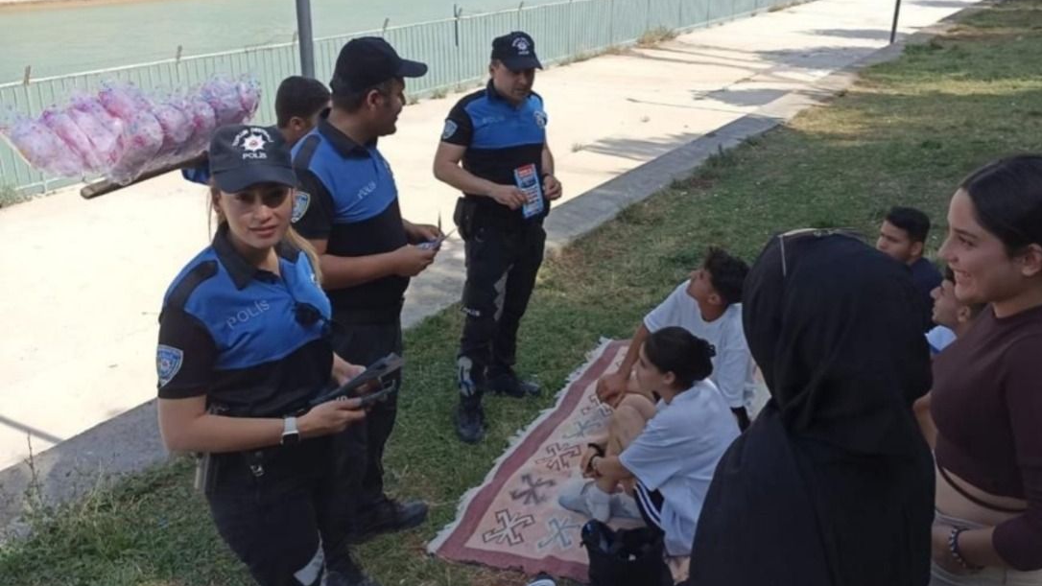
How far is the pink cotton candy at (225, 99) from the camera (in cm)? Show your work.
Opposite edges: (198, 93), (252, 93)
Real span ≈ 17.1 cm
Apparent span = 252 − 198 = 54 px
Focal length ≈ 1020 px
Depth = focal length × real span / apparent span = 1020 × 17.1 / 54 = 323.0 cm
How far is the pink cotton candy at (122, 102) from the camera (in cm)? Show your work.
Opposite edges: (99, 102), (147, 102)
Real span ≈ 13.6 cm
Apparent span = 147 − 99 = 48 px
Depth = focal length × real span / apparent span = 1020 × 13.6 / 48 = 289.0 cm
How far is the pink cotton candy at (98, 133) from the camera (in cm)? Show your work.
Opposite edges: (72, 98), (115, 163)
Real span ≈ 21.3 cm
Apparent span = √((115 − 72)² + (163 − 98)²) = 78 px
Depth = focal length × real span / apparent span = 1020 × 21.3 / 78 = 278.5 cm
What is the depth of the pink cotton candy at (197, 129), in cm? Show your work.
Opposite edges: (189, 91), (196, 159)
Real span ≈ 20.2 cm
Apparent span = √((196 − 189)² + (159 − 91)²) = 68 px
Depth = focal length × real span / apparent span = 1020 × 20.2 / 68 = 303.0 cm
